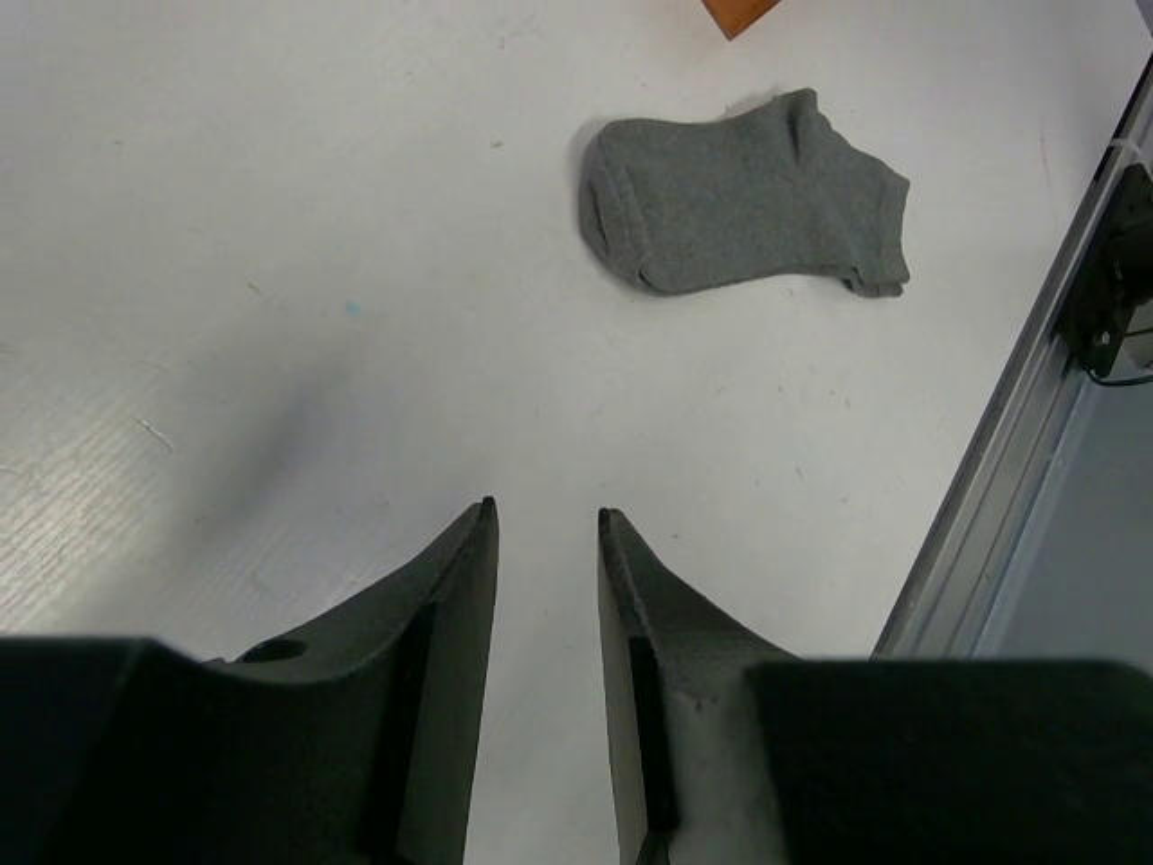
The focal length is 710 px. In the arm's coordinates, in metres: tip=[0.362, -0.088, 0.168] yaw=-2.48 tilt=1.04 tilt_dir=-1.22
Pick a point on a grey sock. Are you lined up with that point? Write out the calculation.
Grey sock: at (759, 193)
Going straight down, the gripper lands at: (383, 507)
Error right in the image ≈ 0.196 m
Error up in the image ≈ 0.170 m
Image right, in the arm's axes = (cos(yaw), sin(yaw)) = (cos(-2.48), sin(-2.48)) = (-0.789, -0.614)
Image up, in the arm's axes = (-sin(yaw), cos(yaw)) = (0.614, -0.789)
Move = error right × image right + error up × image up = 0.196 × (-0.789, -0.614) + 0.170 × (0.614, -0.789) = (-0.050, -0.254) m
Target = tip + move = (0.362, -0.088) + (-0.050, -0.254) = (0.312, -0.342) m
Length of the move = √((-0.050)² + (-0.254)²) = 0.259 m
Lined up (within 0.02 m)? 0.259 ≥ 0.02, so no
